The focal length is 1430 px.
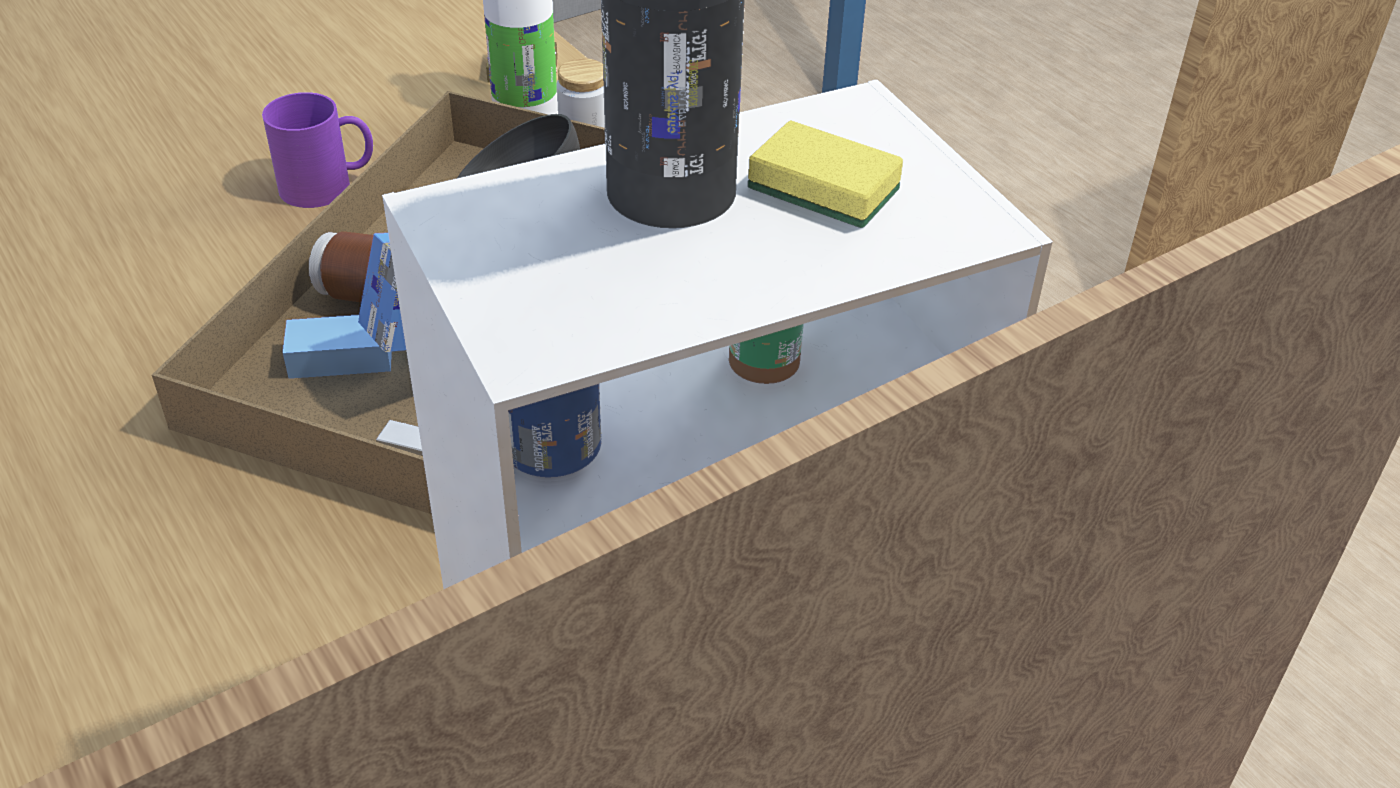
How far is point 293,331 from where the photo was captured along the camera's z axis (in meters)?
1.538

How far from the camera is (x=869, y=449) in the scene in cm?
69.4

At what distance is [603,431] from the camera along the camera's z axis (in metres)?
1.023

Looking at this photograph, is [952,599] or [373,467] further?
[373,467]

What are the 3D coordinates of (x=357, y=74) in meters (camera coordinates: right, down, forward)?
(-0.482, -0.450, 2.017)

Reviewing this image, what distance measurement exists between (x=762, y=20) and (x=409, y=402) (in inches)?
94.61

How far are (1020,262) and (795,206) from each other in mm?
156

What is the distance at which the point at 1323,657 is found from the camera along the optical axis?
219.1 cm

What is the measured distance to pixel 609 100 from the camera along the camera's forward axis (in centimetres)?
90.3

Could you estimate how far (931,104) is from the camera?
3.374 meters

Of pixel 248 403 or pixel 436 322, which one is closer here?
pixel 436 322

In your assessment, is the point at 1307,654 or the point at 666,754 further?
the point at 1307,654

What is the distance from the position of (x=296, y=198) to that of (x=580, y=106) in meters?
0.369

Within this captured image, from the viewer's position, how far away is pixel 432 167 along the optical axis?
184.2 centimetres

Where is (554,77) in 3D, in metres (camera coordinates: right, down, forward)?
(-0.192, -0.418, 1.893)

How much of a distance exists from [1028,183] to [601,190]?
7.630 feet

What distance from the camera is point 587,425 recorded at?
0.966 meters
